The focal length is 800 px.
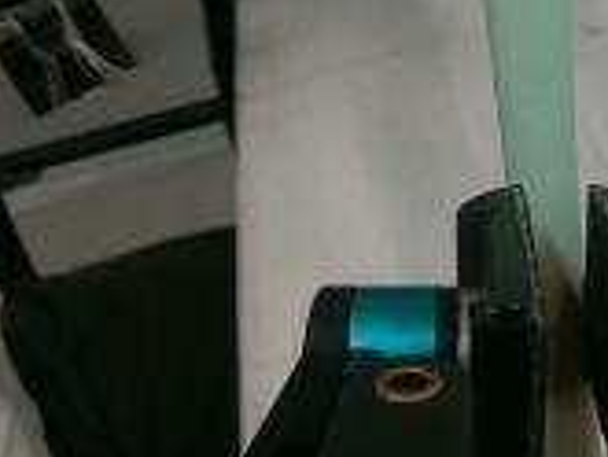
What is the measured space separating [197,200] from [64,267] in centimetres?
22.0

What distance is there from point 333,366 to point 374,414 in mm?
16

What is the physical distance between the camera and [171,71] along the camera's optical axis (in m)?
1.655

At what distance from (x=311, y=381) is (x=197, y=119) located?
1.416 meters

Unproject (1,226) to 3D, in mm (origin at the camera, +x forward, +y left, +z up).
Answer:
(524, 174, 1)

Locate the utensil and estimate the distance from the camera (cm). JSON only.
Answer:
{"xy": [528, 9], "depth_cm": 11.0}

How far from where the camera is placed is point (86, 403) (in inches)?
13.69

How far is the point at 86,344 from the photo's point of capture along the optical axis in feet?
1.204

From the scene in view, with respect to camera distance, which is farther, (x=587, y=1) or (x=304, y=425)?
(x=587, y=1)

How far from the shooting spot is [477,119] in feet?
0.938

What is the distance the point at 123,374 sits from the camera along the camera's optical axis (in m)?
0.356

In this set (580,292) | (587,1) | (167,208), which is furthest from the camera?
(167,208)

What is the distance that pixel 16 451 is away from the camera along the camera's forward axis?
1.011ft

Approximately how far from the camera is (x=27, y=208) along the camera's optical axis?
1478 millimetres

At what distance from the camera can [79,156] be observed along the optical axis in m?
1.513

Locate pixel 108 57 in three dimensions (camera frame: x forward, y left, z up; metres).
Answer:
(1.707, 0.373, 0.342)

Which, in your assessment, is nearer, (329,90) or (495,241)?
(495,241)

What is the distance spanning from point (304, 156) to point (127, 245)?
1.052 meters
